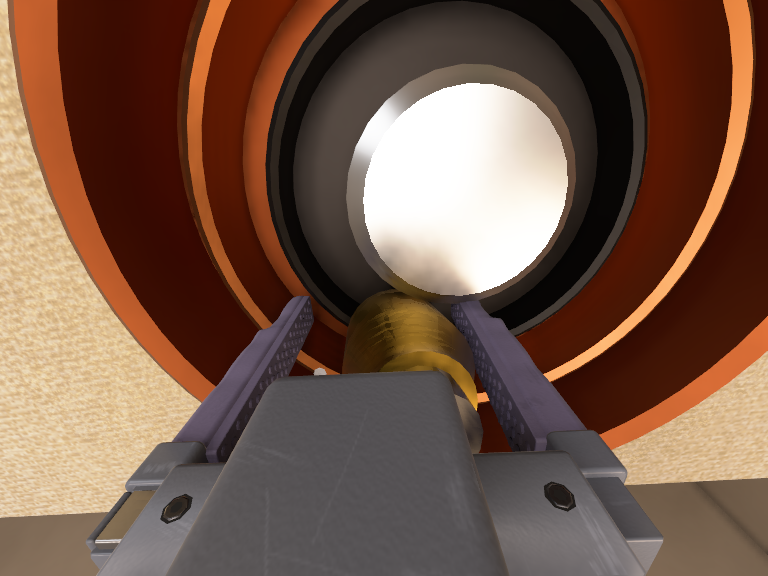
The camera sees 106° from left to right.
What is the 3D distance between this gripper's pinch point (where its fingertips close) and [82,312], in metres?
0.217

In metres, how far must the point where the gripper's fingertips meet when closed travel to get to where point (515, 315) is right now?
0.083

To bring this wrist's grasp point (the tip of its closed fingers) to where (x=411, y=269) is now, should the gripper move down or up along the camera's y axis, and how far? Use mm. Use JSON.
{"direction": "up", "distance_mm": 18}

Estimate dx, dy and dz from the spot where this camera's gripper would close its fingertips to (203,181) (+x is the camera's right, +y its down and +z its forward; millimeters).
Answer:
(-77, -56, -43)

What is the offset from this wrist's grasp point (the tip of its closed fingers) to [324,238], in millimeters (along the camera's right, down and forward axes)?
(-34, -39, 4)

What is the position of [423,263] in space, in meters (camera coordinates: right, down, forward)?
(0.018, -0.011, 0.130)

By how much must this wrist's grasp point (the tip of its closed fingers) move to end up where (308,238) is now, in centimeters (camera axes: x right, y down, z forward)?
(-4.3, -3.9, 0.3)

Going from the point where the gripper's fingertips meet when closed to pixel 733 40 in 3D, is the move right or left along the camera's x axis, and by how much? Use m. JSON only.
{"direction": "right", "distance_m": 0.132}

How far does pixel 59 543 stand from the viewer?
3.753 ft

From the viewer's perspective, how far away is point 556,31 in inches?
5.14

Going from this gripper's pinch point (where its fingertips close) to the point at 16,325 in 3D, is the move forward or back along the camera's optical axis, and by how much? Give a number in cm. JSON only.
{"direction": "forward", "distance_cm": 4.1}

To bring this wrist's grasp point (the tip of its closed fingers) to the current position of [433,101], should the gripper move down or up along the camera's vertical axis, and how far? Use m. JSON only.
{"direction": "up", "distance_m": 0.079}

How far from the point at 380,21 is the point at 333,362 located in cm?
17.3

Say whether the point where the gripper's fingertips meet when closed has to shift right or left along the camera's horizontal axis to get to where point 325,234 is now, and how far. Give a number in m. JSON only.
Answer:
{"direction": "left", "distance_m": 0.033}

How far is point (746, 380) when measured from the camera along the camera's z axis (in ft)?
0.754

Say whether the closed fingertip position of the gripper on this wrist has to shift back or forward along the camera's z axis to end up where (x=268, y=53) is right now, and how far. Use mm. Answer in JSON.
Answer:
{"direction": "back", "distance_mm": 29}

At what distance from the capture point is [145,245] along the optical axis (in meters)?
0.134

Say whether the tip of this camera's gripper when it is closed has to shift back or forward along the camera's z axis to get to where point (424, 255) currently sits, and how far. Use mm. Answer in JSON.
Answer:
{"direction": "back", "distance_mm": 40}

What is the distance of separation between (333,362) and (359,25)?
0.166 m

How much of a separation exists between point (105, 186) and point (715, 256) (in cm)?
29.2
